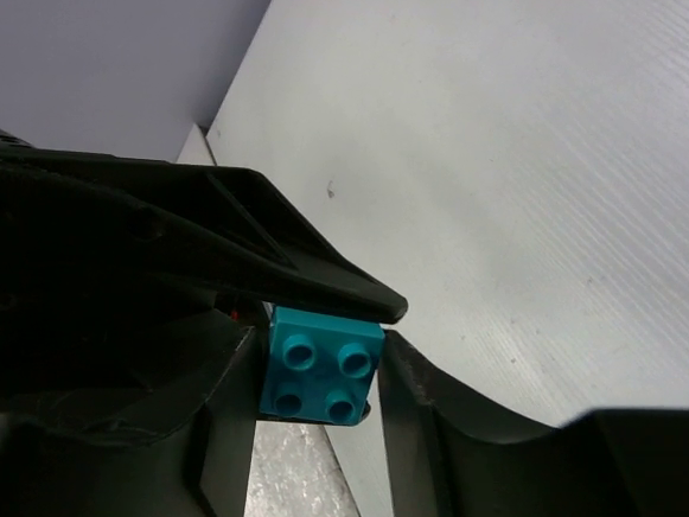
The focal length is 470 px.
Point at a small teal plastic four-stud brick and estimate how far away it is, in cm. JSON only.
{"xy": [324, 356], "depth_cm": 13.2}
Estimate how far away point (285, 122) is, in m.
0.53
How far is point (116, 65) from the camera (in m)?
0.61
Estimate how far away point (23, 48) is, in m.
0.55
